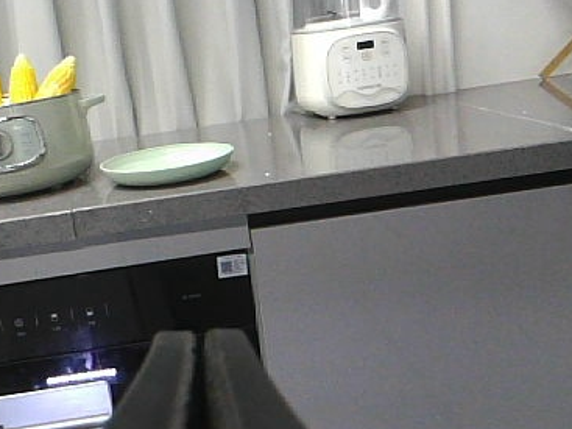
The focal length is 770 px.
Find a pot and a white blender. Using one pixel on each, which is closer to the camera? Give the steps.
Pot: at (11, 148), depth ≈ 106.2 cm
White blender: at (348, 31), depth ≈ 139.4 cm
Depths: 106.2 < 139.4
Closer: pot
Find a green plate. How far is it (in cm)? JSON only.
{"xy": [212, 155], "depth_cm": 115.4}
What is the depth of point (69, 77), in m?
1.199
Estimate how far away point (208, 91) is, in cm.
162.3
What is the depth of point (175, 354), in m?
0.106
